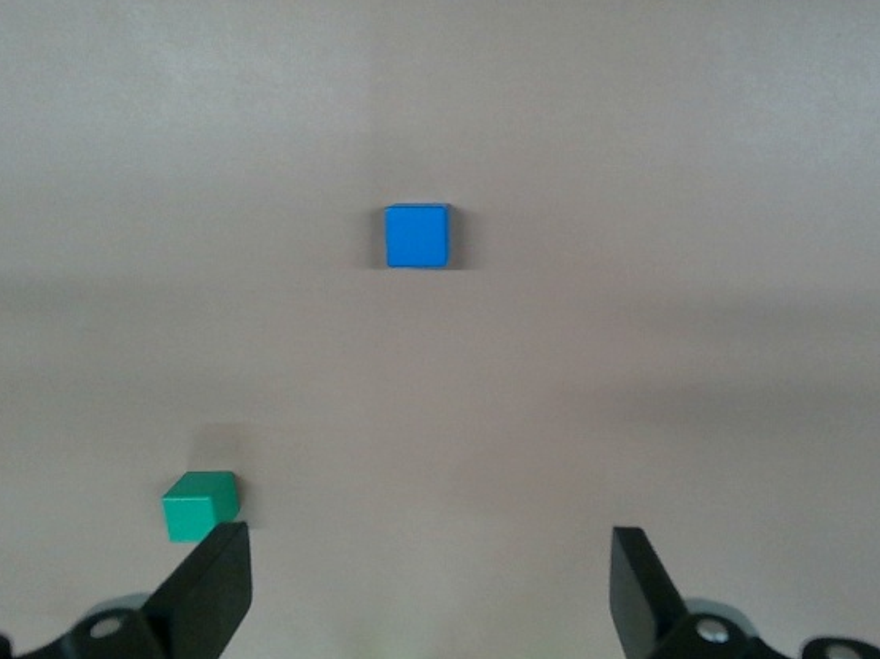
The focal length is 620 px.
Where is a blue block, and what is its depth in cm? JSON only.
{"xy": [415, 227], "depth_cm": 50.3}
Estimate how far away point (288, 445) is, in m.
0.610
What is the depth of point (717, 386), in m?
0.583
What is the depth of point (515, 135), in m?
0.530
